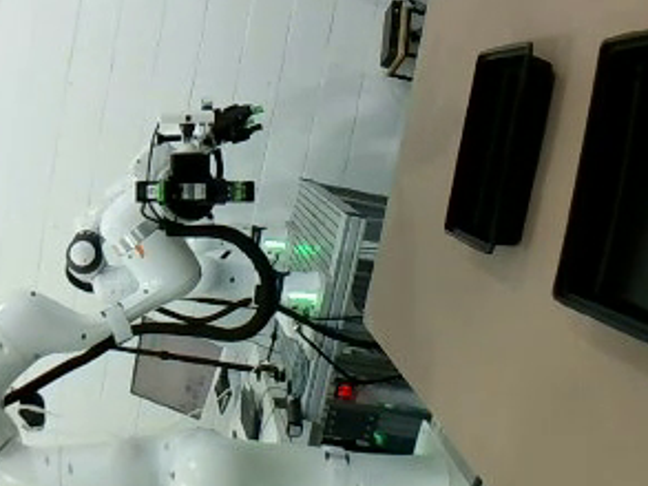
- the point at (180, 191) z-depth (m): 1.04
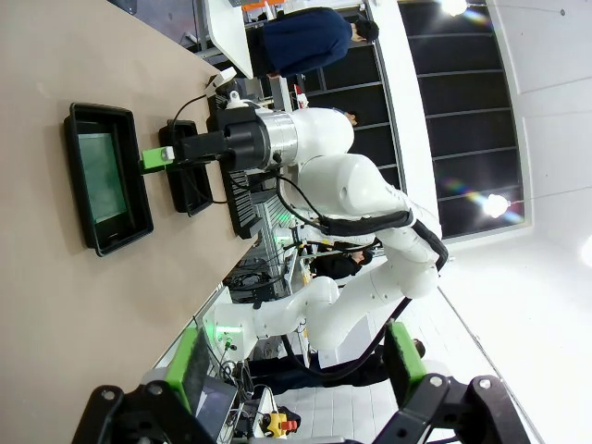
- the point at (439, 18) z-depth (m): 4.13
